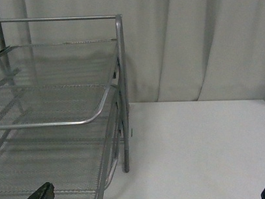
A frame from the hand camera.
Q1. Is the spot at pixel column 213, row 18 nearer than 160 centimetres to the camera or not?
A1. yes

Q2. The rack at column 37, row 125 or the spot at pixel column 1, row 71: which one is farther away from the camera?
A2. the spot at pixel column 1, row 71

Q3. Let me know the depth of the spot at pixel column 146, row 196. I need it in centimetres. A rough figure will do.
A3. 42 centimetres

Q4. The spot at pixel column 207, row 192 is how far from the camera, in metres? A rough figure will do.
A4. 0.43 metres

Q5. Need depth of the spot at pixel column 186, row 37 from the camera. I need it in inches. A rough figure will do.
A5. 25 inches

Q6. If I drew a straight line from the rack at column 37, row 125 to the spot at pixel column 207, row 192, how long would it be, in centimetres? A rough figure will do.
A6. 30 centimetres

